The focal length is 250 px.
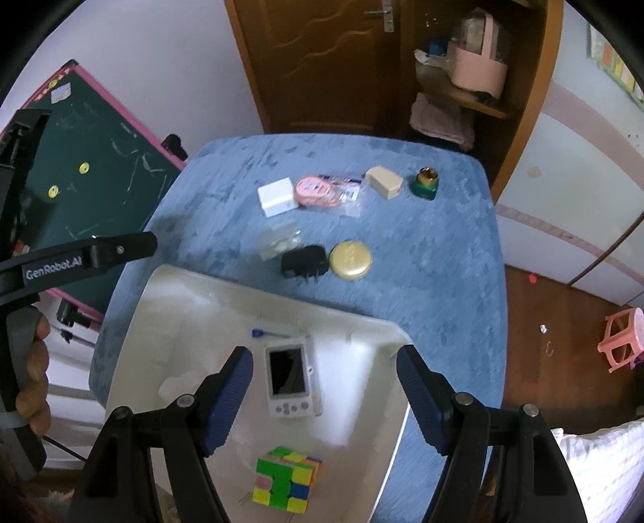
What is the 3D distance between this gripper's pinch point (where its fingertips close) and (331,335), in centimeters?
15.2

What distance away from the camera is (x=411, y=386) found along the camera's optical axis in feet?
0.300

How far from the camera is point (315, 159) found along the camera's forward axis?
425 mm

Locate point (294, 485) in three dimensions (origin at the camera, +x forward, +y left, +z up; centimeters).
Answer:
(17.4, 2.9, -18.5)

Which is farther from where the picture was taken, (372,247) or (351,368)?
(372,247)

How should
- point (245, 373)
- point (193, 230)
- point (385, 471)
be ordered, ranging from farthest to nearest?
point (193, 230) > point (385, 471) > point (245, 373)

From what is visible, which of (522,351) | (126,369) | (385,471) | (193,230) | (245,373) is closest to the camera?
(245,373)

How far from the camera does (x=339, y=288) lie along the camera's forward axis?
12.27 inches

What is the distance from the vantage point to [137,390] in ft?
0.779

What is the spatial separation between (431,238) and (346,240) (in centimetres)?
12.2

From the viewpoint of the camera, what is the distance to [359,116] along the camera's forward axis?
115.0 centimetres

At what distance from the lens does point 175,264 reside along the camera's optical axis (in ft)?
1.182

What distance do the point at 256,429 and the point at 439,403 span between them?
0.249 metres

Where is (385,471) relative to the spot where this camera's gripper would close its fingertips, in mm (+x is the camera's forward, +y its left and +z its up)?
(22, -46, -110)

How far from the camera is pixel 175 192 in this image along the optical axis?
44.7 cm

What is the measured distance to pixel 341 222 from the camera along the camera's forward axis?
35.5cm

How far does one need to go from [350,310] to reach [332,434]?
0.148 m

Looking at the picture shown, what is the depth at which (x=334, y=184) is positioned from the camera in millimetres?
344

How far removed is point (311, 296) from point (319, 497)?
25.0 centimetres

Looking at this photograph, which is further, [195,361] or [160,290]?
[195,361]

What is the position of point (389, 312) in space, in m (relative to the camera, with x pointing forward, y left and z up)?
(0.292, -0.076, -0.033)

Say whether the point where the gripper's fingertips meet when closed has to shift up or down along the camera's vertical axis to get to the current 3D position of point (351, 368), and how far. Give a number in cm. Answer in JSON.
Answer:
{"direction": "down", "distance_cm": 5.7}

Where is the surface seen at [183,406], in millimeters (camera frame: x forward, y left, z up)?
(66, 48, -41)

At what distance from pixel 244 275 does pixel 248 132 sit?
1308 millimetres

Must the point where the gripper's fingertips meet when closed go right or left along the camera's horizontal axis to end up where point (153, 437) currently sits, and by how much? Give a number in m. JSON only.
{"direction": "left", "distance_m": 0.059}

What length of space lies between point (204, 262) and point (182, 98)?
36.39 inches

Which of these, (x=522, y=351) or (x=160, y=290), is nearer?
(x=160, y=290)
